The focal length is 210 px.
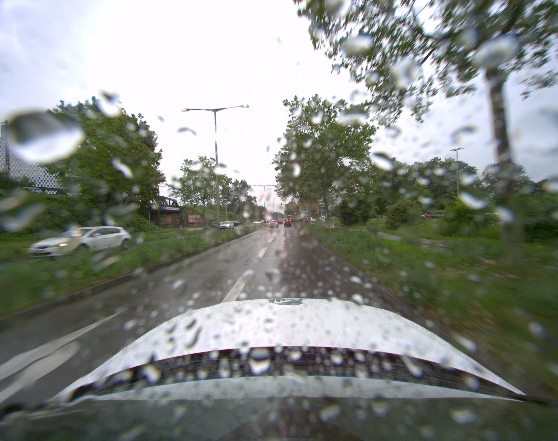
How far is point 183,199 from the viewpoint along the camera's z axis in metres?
33.6

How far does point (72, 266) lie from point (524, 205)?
55.0ft

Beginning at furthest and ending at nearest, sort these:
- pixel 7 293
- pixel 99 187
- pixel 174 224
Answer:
pixel 174 224, pixel 99 187, pixel 7 293

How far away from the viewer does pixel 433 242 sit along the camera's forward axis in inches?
473

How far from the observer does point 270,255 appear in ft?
29.4

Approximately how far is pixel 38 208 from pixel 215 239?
2779 cm

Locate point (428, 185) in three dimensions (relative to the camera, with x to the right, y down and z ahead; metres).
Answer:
(20.84, -4.79, 29.91)

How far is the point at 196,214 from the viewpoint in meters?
60.7

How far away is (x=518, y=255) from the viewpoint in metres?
4.32

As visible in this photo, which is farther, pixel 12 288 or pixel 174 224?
pixel 174 224

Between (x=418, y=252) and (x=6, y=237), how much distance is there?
31616mm

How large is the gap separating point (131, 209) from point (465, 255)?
124 ft

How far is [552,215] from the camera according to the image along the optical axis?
349 inches

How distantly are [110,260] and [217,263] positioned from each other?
3015 mm

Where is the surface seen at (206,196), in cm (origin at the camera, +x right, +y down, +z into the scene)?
(-1339, -388, 3669)

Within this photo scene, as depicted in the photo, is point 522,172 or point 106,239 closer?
point 106,239

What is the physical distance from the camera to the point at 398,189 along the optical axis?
2678 inches

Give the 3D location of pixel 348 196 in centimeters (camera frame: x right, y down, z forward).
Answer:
(505, -170, 1598)

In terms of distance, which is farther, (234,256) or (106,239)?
(106,239)

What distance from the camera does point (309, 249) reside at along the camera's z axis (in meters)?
44.5

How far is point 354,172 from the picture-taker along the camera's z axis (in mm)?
17162

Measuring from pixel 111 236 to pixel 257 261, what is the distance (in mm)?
9579

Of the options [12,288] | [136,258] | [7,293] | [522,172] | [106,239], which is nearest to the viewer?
[7,293]
